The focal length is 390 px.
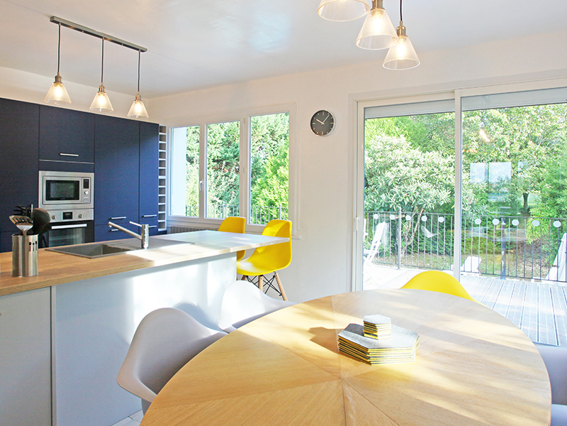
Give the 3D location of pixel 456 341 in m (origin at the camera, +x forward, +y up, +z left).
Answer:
(1.46, -0.47, -0.64)

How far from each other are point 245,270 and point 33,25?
260cm

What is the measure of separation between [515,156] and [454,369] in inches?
105

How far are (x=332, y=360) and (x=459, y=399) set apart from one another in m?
0.38

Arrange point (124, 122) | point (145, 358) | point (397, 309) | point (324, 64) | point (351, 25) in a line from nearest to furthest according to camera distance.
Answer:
point (145, 358) → point (397, 309) → point (351, 25) → point (324, 64) → point (124, 122)

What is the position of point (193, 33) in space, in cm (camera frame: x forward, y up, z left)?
(316, 144, 73)

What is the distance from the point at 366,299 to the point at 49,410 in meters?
1.57

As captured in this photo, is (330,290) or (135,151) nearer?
(330,290)

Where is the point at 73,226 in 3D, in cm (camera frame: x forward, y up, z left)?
(420, -14, 227)

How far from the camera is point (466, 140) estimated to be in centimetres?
350

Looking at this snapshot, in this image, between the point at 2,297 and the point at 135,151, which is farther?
the point at 135,151

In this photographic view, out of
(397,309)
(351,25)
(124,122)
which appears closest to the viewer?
(397,309)

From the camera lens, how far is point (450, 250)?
12.0 feet

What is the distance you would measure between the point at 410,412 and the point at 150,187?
4624mm

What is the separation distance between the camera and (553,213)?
126 inches

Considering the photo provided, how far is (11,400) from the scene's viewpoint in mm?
1622

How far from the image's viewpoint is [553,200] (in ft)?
10.5

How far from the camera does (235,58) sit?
377 centimetres

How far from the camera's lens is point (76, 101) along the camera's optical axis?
4.70 m

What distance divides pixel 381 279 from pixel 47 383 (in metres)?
3.05

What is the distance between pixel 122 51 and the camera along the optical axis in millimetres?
3584

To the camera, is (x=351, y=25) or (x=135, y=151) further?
(x=135, y=151)

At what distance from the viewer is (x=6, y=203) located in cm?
362
